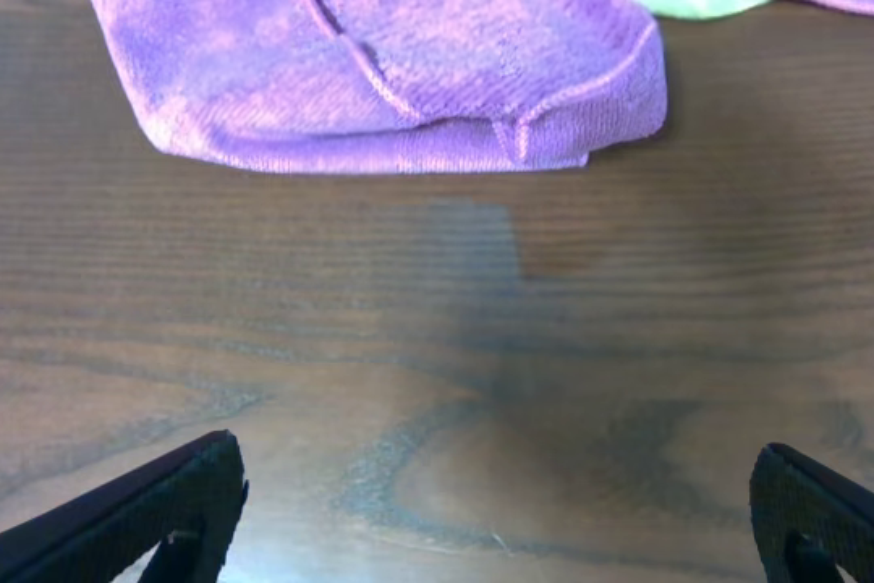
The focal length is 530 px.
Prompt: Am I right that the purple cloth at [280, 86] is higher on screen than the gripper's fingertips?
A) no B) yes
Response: B)

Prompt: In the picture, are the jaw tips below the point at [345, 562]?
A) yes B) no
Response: B)

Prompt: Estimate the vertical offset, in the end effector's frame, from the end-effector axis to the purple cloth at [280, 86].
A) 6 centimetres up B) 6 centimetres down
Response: A)

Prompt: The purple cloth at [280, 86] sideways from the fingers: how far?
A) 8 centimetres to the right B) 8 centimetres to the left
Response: B)

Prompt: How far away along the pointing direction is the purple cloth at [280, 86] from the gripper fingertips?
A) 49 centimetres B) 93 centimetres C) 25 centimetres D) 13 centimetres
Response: D)

